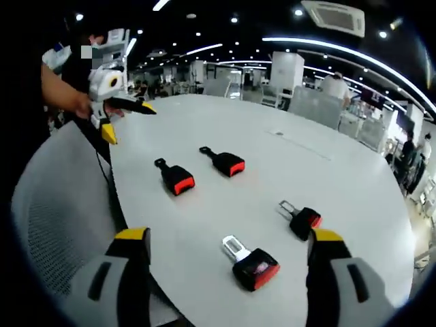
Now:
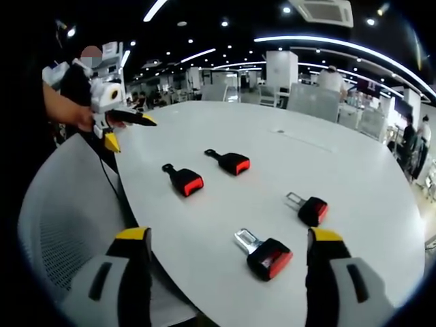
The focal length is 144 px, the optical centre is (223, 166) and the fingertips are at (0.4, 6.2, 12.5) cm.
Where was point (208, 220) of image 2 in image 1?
[197, 223]
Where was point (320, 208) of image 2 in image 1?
[313, 220]
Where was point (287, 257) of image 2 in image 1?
[274, 270]
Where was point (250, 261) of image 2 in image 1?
[236, 270]
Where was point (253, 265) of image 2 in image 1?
[238, 274]
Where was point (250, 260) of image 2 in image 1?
[236, 269]
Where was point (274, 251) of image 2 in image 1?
[261, 262]
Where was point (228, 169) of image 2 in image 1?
[222, 170]
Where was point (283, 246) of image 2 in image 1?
[270, 257]
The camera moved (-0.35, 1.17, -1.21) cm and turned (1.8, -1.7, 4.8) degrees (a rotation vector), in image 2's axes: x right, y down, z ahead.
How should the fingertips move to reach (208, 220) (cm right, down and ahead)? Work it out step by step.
Match in image 1: (197, 223)
Lens distortion: small
Without the rotation = (197, 223) rotated by (-1.8, 1.7, -4.8) degrees = (206, 230)
Shift in y = 230 - 220 = 10 px
Pixels from centre = 230 - 166 = 64 px
Depth = (focal length · move down - pixels from centre · move ahead) / shift = (144 · 1.17 - 64 · (-1.21)) / 10 = (168.48 - (-77.44)) / 10 = 245.92 / 10 = 24.6 cm
Right of the camera ≈ -2.7 cm
Down from the camera ≈ 9.6 cm
Offset = (right, down, depth) - fingertips = (-2.7, 9.6, 24.6) - (0.4, 6.2, 12.5) = (-3.1, 3.4, 12.1) cm
Between the fingers? no
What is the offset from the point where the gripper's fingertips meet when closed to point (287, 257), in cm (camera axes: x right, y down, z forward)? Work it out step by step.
Match in image 1: (274, 270)
Lens distortion: too large to triangulate
Depth ≈ 14.4 cm
Right of the camera ≈ 8.3 cm
Down from the camera ≈ 11.6 cm
Offset = (right, down, depth) - fingertips = (8.3, 11.6, 14.4) - (0.4, 6.2, 12.5) = (7.9, 5.4, 1.9) cm
Between the fingers? no
